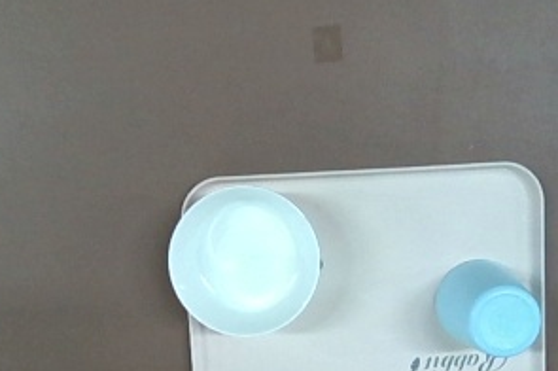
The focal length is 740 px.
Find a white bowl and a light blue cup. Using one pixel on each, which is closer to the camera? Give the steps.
White bowl: at (243, 248), depth: about 60.9 cm
Light blue cup: at (487, 311), depth: about 54.4 cm
Depths: 54.4 < 60.9
Answer: light blue cup
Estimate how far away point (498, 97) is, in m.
0.613
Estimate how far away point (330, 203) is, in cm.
62.3
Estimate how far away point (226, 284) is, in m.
0.613
